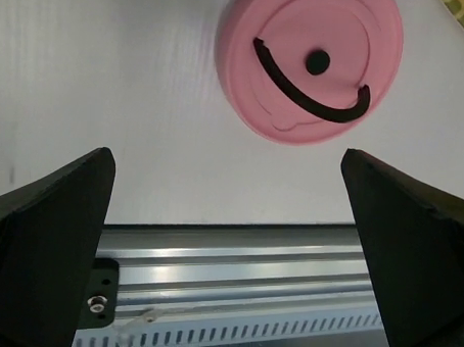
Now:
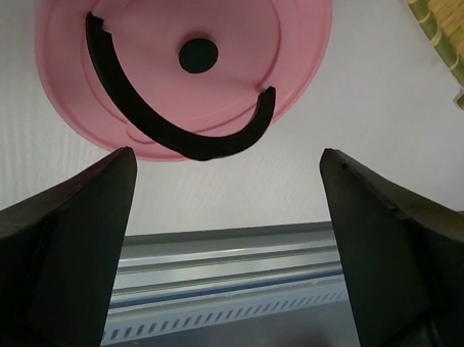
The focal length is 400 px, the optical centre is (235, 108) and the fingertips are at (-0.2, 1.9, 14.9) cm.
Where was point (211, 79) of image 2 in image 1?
[325, 79]
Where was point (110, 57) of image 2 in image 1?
[271, 62]
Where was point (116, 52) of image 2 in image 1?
[273, 59]
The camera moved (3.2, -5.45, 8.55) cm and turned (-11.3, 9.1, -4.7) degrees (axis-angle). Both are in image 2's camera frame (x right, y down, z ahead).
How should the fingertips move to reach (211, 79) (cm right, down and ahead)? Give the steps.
Match in image 1: (325, 79)
Lens distortion: small
With the camera's turn undone = (325, 79) rotated by (11.3, -9.1, 4.7) degrees = (267, 4)
Disparity in y = 4 - 79 = -75 px
Pixels from centre = 4 - 108 = -104 px
Depth = (focal length × move down - pixels from centre × move ahead) / disparity = (400 × (-5.45) - (-104) × 8.55) / (-75) = (-2180 - (-889.2)) / (-75) = -1290.8 / (-75) = 17.2 cm
Right of the camera = (x - centre x) × depth / focal length = (211 - 235) × 17.2 / 400 = -1.0 cm
Down from the camera = (y - centre y) × depth / focal length = (79 - 108) × 17.2 / 400 = -1.2 cm
Offset = (right, down, depth) - fingertips = (-1.0, -1.2, 17.2) - (-0.2, 1.9, 14.9) = (-0.8, -3.1, 2.3) cm
If I closed now, would that point be between the fingertips? no
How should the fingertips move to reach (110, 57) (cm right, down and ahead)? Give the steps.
Match in image 1: (271, 62)
Lens distortion: small
With the camera's turn undone = (271, 62) rotated by (11.3, -9.1, 4.7) degrees = (215, -20)
Disparity in x = 215 - 110 = 105 px
Pixels from centre = 215 - 235 = -20 px
Depth = (focal length × move right - pixels from centre × move ahead) / disparity = (400 × 3.2 - (-20) × 8.55) / 105 = (1280 - (-171)) / 105 = 1451 / 105 = 13.8 cm
Right of the camera = (x - centre x) × depth / focal length = (110 - 235) × 13.8 / 400 = -4.3 cm
Down from the camera = (y - centre y) × depth / focal length = (57 - 108) × 13.8 / 400 = -1.8 cm
Offset = (right, down, depth) - fingertips = (-4.3, -1.8, 13.8) - (-0.2, 1.9, 14.9) = (-4.1, -3.7, -1.1) cm
If I closed now, would that point be between the fingertips? no
